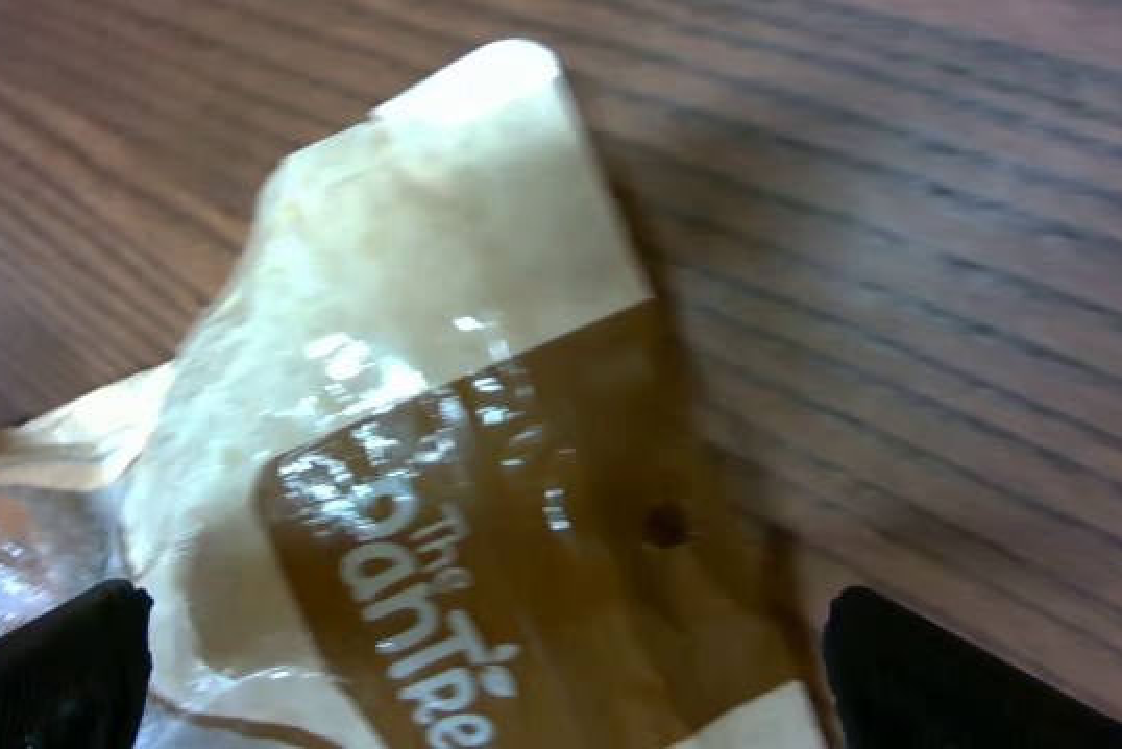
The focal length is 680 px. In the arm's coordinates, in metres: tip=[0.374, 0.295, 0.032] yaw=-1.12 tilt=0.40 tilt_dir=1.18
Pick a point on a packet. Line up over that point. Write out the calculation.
Packet: at (428, 543)
Going straight down, the gripper lands at: (518, 588)
Offset right in the image: about -0.014 m
Offset up in the image: about 0.007 m
Image right, in the arm's axes = (cos(yaw), sin(yaw)) = (cos(-1.12), sin(-1.12)) = (0.436, -0.900)
Image up, in the arm's axes = (-sin(yaw), cos(yaw)) = (0.900, 0.436)
Move = offset right * image right + offset up * image up = -0.014 * (0.436, -0.900) + 0.007 * (0.900, 0.436) = (0.000, 0.016) m
New position = tip + move = (0.374, 0.295) + (0.000, 0.016) = (0.374, 0.311) m
Distance to move = sqrt(0.000^2 + 0.016^2) = 0.016 m
Lined up to begin with (within 0.02 m)? 0.016 < 0.02, so yes
